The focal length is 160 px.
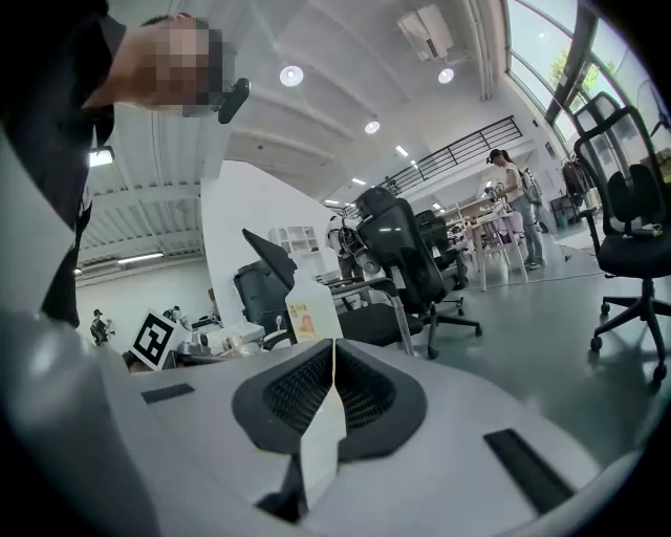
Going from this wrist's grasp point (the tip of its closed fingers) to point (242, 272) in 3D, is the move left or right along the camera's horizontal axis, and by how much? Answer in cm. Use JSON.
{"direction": "left", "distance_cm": 94.4}

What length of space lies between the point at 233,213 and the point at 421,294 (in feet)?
8.93

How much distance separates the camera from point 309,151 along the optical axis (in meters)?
5.79

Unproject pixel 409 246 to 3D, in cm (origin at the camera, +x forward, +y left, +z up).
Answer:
(87.2, -42.3, 9.9)

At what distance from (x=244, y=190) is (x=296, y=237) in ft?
4.51

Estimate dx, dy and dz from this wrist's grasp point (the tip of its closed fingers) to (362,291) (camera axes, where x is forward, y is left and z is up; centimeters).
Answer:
(39.9, -9.0, -3.4)

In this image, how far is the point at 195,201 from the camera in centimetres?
217.4

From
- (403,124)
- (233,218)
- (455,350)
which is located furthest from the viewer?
(403,124)

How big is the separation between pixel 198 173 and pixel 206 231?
0.94 m

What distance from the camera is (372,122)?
157.13 inches

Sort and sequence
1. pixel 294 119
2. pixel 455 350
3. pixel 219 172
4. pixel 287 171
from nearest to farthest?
1. pixel 455 350
2. pixel 219 172
3. pixel 294 119
4. pixel 287 171

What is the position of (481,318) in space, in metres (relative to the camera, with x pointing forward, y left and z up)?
(0.982, -1.169, -0.436)

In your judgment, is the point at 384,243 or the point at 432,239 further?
the point at 432,239

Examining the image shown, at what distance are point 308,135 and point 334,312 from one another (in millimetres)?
7073

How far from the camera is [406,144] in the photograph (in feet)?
18.48

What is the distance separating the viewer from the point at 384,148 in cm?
614.9

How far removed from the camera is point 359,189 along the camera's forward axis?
8.41 m

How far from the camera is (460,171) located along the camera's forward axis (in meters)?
3.96

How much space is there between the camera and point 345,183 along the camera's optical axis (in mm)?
8024

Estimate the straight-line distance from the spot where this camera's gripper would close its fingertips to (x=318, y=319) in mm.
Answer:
193

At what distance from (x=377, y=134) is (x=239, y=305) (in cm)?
751.4

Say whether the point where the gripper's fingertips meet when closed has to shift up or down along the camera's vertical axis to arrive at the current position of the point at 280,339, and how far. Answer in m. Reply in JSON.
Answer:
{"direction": "down", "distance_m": 0.132}

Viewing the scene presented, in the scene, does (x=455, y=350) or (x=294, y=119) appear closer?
(x=455, y=350)

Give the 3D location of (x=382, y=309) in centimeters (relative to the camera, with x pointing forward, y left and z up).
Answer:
(84.1, -25.2, -25.2)

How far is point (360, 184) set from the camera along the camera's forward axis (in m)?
8.25

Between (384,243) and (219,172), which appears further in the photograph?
(219,172)

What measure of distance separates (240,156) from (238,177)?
3.60 meters
